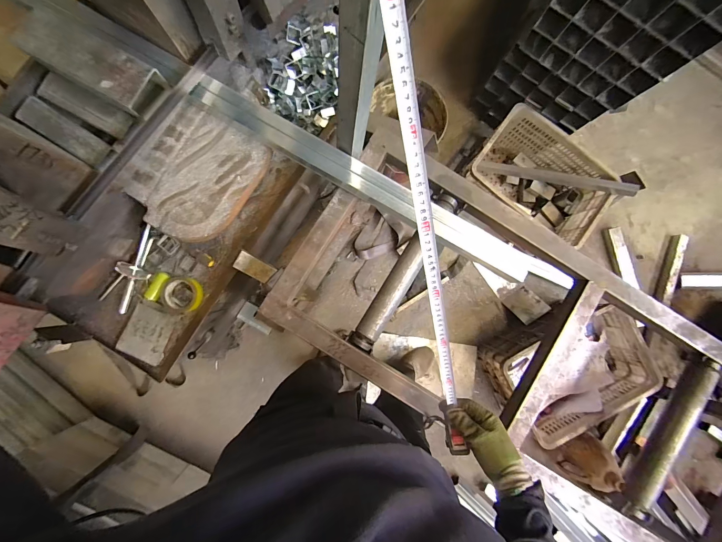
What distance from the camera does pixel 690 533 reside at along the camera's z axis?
136.1 cm

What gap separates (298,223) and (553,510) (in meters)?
1.721

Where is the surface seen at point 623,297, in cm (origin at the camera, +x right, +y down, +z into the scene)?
(65.1, 6.5, 75.6)

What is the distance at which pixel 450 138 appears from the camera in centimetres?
135.5

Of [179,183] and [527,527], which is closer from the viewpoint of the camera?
[527,527]

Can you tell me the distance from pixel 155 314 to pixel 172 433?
0.745m

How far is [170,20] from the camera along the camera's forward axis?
58.5 cm

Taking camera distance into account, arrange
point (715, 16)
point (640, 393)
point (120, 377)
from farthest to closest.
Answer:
point (120, 377), point (640, 393), point (715, 16)

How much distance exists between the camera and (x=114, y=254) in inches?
32.58

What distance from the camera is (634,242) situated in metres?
1.481

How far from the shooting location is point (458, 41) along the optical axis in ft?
4.482

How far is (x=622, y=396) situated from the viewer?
1208 mm

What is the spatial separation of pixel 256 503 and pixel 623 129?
2.003m

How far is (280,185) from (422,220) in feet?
2.302

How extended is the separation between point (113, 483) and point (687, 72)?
2741mm

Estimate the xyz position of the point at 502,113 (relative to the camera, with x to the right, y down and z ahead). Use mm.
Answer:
(612, -676, 1313)

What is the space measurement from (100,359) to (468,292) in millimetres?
1693

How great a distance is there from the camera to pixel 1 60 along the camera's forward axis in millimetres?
1465

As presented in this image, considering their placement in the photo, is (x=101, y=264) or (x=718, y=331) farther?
(x=718, y=331)

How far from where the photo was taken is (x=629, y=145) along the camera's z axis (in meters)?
1.479

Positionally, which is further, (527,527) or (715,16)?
(715,16)

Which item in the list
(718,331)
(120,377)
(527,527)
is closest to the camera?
(527,527)

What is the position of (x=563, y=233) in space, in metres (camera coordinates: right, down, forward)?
(0.871, -0.159, 1.307)
